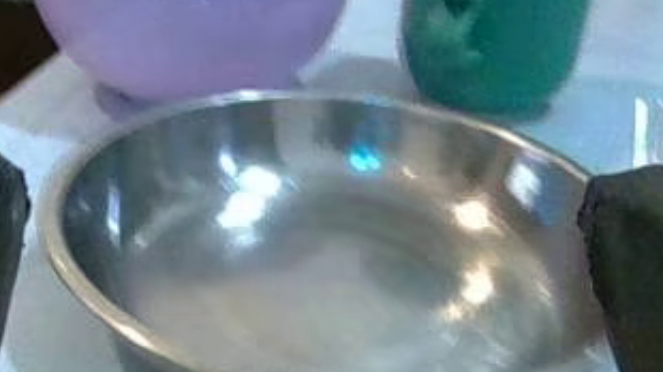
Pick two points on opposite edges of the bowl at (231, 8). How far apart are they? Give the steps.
Physical span ~ 12.5 cm
Edge pixels: (39, 8), (341, 8)
Span in the image = 341 - 39 = 302 px
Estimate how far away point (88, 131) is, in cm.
35.3
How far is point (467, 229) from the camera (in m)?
0.272
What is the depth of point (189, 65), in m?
0.332
